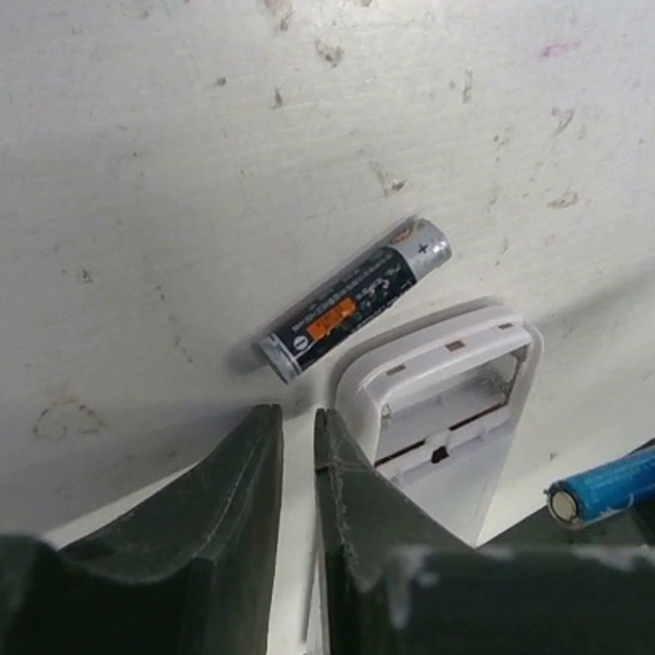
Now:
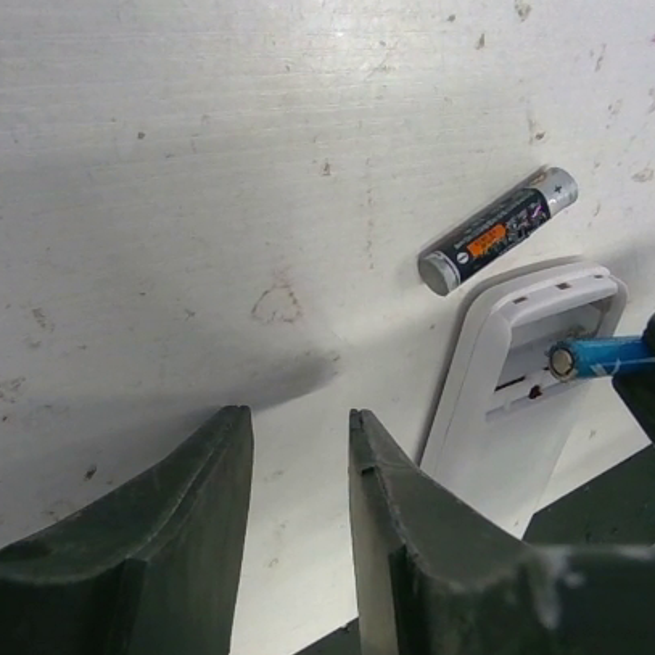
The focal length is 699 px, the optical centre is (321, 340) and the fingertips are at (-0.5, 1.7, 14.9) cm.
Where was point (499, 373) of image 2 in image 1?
[375, 449]
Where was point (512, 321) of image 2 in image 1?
[383, 399]
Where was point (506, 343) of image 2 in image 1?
[377, 423]
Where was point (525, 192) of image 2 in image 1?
[385, 253]
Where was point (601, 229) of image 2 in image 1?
[514, 264]
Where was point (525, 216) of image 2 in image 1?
[381, 285]
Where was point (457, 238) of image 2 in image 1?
[298, 318]
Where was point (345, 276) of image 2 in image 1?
[153, 376]
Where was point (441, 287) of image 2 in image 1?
[280, 375]
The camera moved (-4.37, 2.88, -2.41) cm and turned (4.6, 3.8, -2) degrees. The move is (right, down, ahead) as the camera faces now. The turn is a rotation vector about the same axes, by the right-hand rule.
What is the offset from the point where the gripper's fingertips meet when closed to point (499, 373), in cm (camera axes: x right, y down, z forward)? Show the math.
Match in image 1: (375, 449)
Lens distortion: small
Corrected for the turn = (375, 449) rotated by (-4.6, -3.8, 2) degrees = (324, 508)
Disparity in x = 324 - 499 = -175 px
Pixels from centre = 324 - 321 = 3 px
Depth = (focal length · move right - pixels from centre · move ahead) / disparity = (699 · (-4.37) - 3 · (-2.41)) / (-175) = (-3054.63 - (-7.23)) / (-175) = -3047.4 / (-175) = 17.4 cm
Right of the camera = (x - centre x) · depth / focal length = (499 - 321) · 17.4 / 699 = 4.4 cm
Down from the camera = (y - centre y) · depth / focal length = (373 - 340) · 17.4 / 699 = 0.8 cm
Offset = (right, down, depth) - fingertips = (4.4, 0.8, 17.4) - (-0.5, 1.7, 14.9) = (4.9, -0.9, 2.5) cm
Between the fingers? no
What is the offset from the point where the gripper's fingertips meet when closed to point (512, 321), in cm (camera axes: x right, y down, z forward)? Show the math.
Match in image 1: (383, 399)
Lens distortion: small
Corrected for the turn = (383, 399) rotated by (-4.6, -3.8, 2) degrees = (334, 457)
Disparity in x = 334 - 512 = -178 px
Pixels from centre = 334 - 321 = 13 px
Depth = (focal length · move right - pixels from centre · move ahead) / disparity = (699 · (-4.37) - 13 · (-2.41)) / (-178) = (-3054.63 - (-31.33)) / (-178) = -3023.3 / (-178) = 17.0 cm
Right of the camera = (x - centre x) · depth / focal length = (512 - 321) · 17.0 / 699 = 4.6 cm
Down from the camera = (y - centre y) · depth / focal length = (321 - 340) · 17.0 / 699 = -0.5 cm
Offset = (right, down, depth) - fingertips = (4.6, -0.5, 17.0) - (-0.5, 1.7, 14.9) = (5.1, -2.2, 2.1) cm
Between the fingers? no
